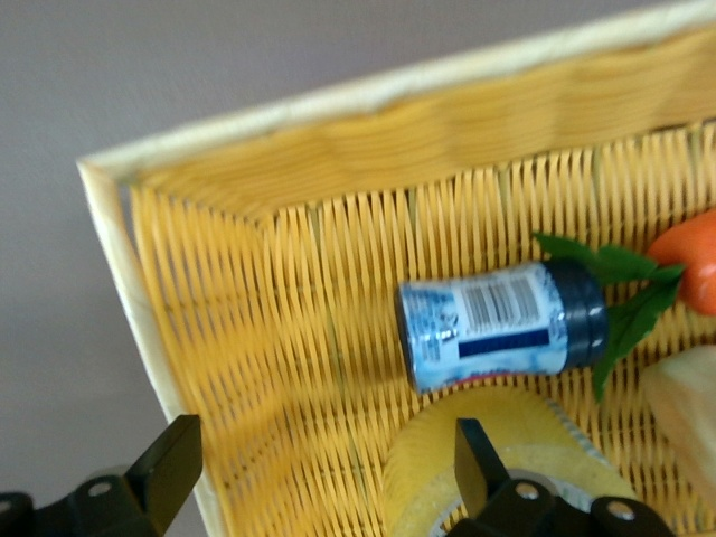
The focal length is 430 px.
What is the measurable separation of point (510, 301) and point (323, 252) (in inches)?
3.32

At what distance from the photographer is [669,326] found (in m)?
0.20

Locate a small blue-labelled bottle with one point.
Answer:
[503, 324]

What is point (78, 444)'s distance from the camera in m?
0.23

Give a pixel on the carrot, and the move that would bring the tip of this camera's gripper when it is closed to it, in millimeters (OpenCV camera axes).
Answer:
(688,263), offset (143, -62, 9)

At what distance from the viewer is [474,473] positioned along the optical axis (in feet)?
0.40

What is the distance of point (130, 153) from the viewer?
128mm

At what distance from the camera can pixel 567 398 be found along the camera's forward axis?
217mm

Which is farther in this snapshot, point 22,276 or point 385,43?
point 22,276

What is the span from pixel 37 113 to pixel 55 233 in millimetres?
55

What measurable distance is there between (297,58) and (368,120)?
0.264ft

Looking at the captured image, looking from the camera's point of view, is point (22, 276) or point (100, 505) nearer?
point (100, 505)

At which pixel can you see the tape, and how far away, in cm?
[503, 442], 17.4 cm

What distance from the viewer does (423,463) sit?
0.19 meters

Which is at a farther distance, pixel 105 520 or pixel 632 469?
pixel 632 469

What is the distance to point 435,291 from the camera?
6.77 inches

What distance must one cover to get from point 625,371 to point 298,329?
163mm

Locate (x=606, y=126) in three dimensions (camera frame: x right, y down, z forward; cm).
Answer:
(9.8, -5.7, 17.1)

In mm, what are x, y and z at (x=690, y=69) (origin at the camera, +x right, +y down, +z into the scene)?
(109, -66, 142)

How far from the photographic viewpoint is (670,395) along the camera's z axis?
176 mm
